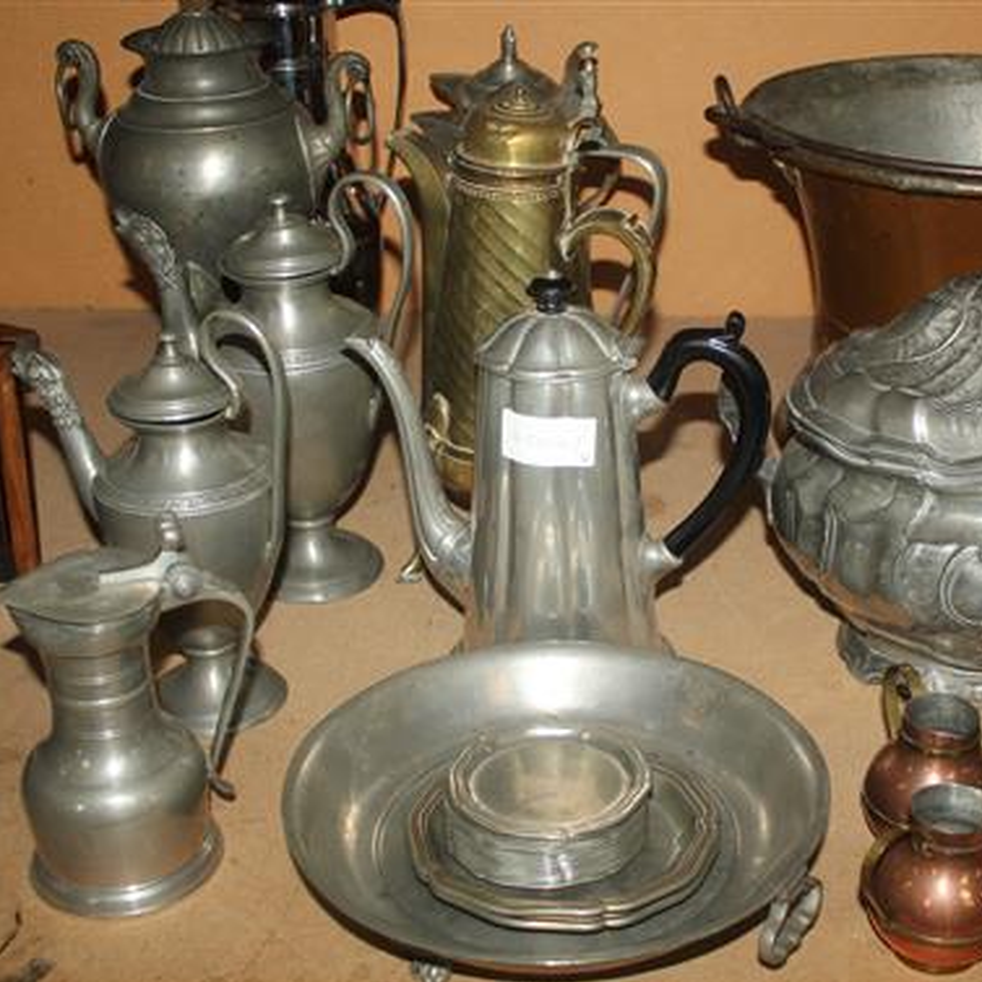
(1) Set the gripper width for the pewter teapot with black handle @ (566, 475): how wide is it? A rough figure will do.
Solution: 0.2 meters.
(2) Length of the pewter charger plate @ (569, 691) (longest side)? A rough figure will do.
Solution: 0.3 meters.
